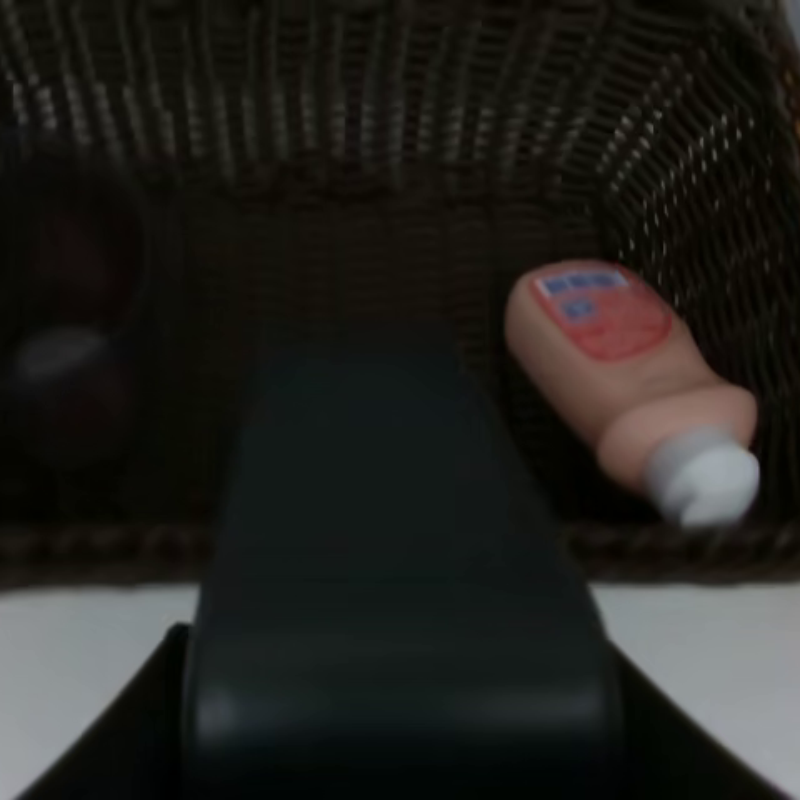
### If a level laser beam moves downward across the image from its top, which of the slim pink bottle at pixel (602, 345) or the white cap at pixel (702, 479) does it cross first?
the slim pink bottle

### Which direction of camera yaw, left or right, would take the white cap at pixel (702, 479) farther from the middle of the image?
left

